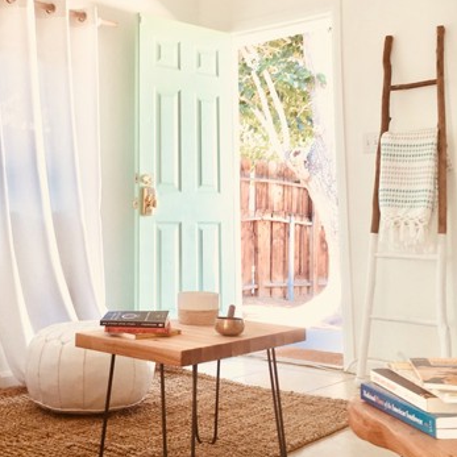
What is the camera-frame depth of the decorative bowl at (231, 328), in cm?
229.3
